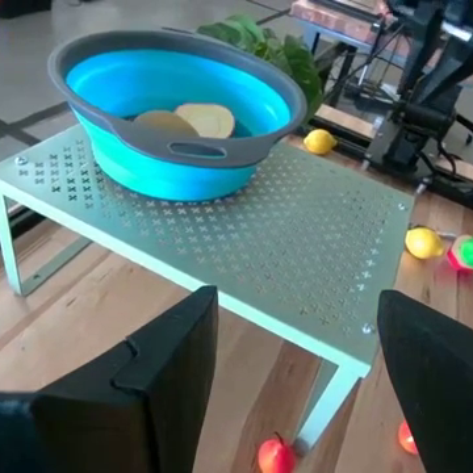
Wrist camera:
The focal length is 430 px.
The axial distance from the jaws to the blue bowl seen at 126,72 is 32 cm.
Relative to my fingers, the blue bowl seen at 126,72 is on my left.
